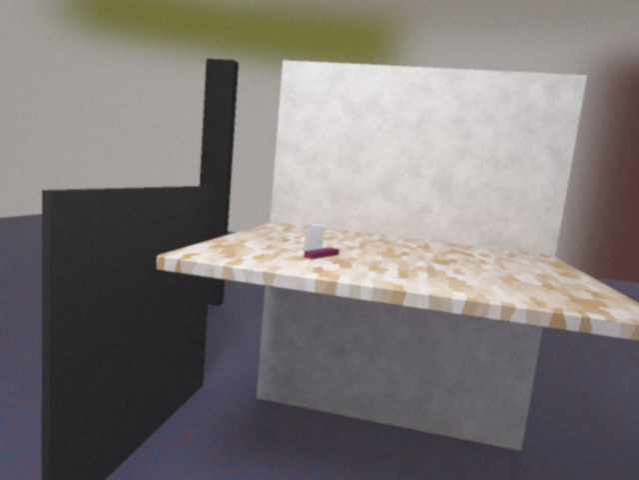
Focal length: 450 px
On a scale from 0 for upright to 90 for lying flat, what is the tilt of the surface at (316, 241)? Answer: 0 degrees
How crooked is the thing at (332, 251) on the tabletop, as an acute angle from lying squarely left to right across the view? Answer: 54 degrees
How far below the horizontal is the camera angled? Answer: 9 degrees
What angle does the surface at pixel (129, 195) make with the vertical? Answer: 0 degrees
